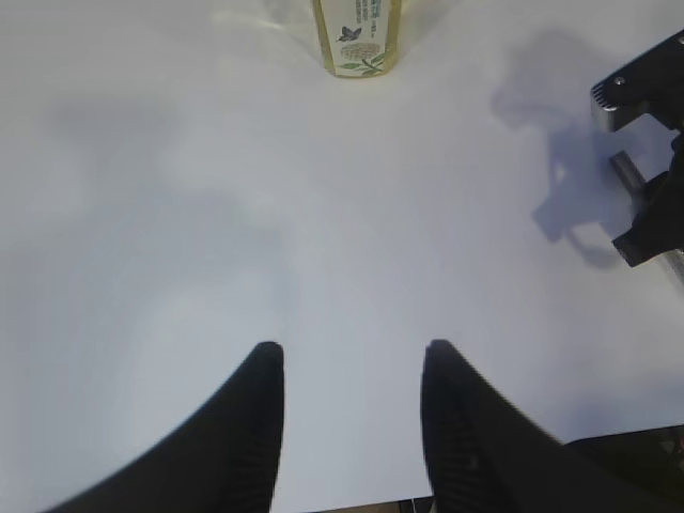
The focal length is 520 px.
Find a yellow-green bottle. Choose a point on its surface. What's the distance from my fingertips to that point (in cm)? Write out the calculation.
Where the fingertips would meet: at (352, 377), depth ≈ 12.0 cm
Yellow-green bottle: at (357, 29), depth ≈ 35.4 cm
Ahead = object depth - fingertip depth = 35.4 - 12.0 = 23.4 cm
Right of the fingertips ≈ 0.8 cm
Down from the fingertips ≈ -17.2 cm
Straight-line distance = sqrt(ahead^2 + right^2 + down^2) = sqrt(23.4^2 + 0.8^2 + (-17.2)^2) = 29.1 cm
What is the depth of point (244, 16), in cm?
44.4
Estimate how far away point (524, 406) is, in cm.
38.8
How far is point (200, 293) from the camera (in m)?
0.412
